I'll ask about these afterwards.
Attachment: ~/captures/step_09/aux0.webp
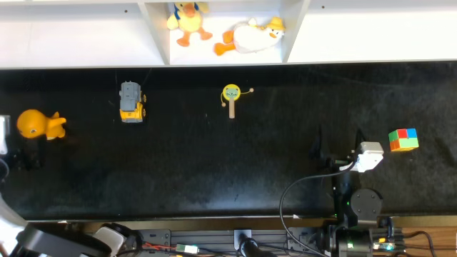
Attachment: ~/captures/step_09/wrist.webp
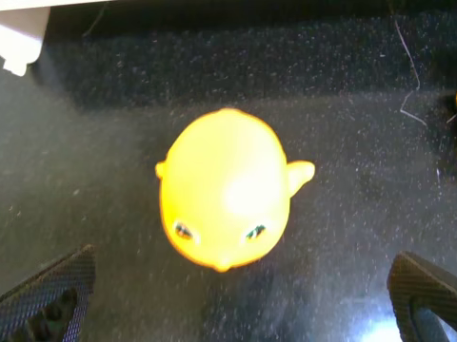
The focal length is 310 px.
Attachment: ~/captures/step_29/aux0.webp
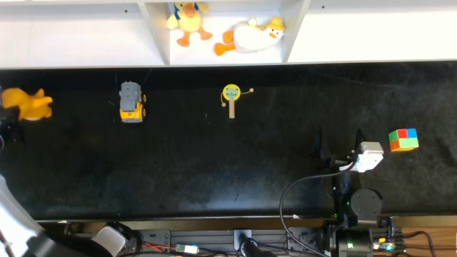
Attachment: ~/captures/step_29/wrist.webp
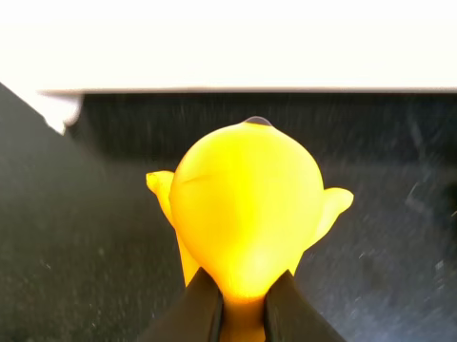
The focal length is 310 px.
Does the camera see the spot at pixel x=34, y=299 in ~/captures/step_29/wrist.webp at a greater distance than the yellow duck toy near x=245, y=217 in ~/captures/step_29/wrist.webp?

yes

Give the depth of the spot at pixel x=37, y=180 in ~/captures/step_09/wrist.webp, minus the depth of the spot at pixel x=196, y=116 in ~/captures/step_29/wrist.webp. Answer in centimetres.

-6.5 cm

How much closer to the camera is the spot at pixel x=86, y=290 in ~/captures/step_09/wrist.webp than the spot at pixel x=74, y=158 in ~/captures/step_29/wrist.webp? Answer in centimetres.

23.9 cm

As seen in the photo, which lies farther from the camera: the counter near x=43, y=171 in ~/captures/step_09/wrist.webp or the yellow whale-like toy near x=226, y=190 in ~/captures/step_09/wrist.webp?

the counter

